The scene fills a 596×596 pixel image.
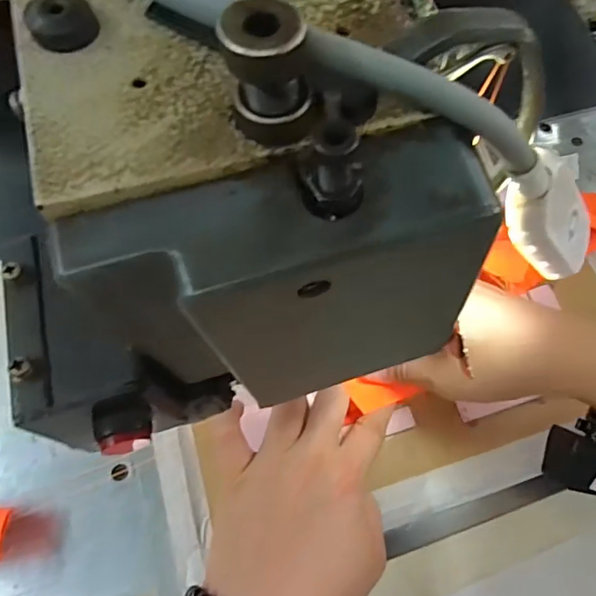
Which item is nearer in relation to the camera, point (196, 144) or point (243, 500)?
point (196, 144)

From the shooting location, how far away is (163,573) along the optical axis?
0.983ft

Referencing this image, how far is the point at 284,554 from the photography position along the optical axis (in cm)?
23.4

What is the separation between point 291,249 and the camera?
0.386 ft

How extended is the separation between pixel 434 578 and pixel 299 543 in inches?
3.99

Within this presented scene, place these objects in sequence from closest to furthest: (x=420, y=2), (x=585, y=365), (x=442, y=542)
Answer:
(x=420, y=2) → (x=585, y=365) → (x=442, y=542)

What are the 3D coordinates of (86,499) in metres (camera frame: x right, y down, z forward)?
(-0.124, 0.122, 0.325)

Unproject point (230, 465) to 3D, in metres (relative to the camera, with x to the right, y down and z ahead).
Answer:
(-0.033, 0.087, 0.269)

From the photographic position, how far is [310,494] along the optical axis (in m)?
0.254

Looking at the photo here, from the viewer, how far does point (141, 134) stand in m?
0.127

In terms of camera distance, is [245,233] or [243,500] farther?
[243,500]

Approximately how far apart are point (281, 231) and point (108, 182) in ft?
0.131

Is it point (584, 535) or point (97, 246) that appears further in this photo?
point (584, 535)

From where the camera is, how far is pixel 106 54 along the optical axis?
139 mm

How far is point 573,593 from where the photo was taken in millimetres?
278

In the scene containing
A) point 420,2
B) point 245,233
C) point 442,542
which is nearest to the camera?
point 245,233

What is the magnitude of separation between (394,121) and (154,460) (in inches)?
10.71

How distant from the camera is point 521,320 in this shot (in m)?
0.253

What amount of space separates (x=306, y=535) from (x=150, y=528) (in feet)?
0.383

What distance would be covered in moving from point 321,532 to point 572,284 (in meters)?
0.251

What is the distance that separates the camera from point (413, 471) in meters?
0.315

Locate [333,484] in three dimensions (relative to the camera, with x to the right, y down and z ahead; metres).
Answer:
(0.020, 0.097, 0.259)

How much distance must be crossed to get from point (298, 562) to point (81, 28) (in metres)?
0.218
